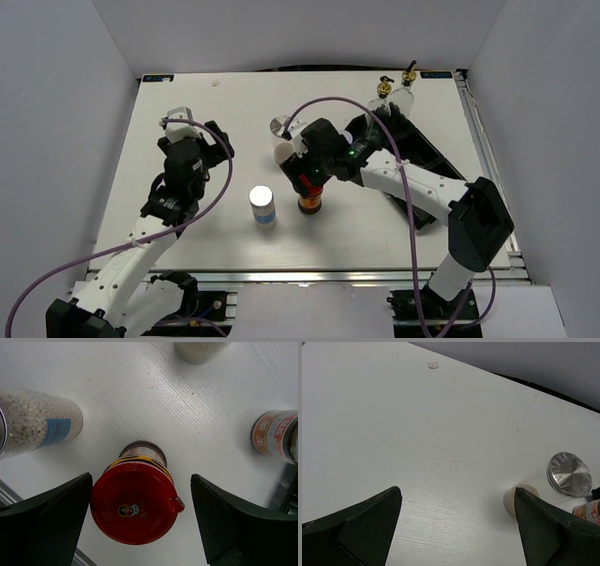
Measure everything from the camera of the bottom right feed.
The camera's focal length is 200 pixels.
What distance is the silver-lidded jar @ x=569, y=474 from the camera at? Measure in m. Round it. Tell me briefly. The camera is separated from the silver-lidded jar @ x=569, y=474 by 0.28 meters.
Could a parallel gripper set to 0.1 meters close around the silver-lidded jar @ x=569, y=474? yes
